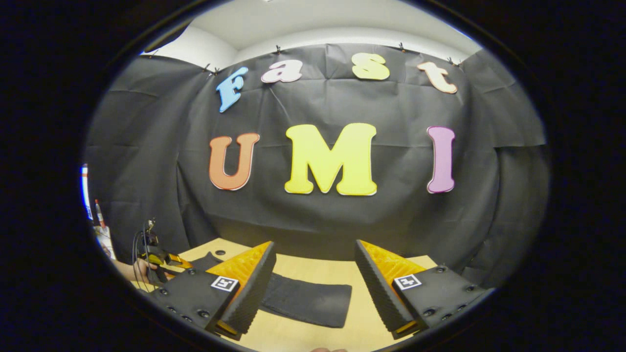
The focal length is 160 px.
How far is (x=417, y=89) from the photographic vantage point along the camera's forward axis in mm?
513

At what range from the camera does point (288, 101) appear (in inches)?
24.16

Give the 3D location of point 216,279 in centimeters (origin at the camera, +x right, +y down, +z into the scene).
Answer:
(-5.9, 6.8, 6.1)

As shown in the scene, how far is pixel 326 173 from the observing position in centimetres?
58.0

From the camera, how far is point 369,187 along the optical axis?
0.551 m

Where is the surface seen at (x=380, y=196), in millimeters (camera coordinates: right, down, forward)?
(245, 71, 544)

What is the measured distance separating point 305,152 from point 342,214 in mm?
302

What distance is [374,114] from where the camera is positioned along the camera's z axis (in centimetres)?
55.6

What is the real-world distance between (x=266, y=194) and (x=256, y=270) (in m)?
0.560

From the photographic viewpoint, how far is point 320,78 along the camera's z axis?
1.965 feet

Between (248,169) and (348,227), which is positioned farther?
(248,169)

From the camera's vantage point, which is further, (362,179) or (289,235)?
(289,235)

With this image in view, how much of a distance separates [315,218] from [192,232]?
2.665ft

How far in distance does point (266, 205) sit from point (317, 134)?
0.390 meters

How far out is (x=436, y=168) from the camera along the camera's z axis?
0.496m

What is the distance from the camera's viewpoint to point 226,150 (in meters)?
0.663

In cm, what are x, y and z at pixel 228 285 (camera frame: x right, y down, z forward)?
(-4.9, 6.8, 5.9)

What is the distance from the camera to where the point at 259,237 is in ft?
2.175

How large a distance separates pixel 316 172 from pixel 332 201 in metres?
0.138

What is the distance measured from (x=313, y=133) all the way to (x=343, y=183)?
246 mm
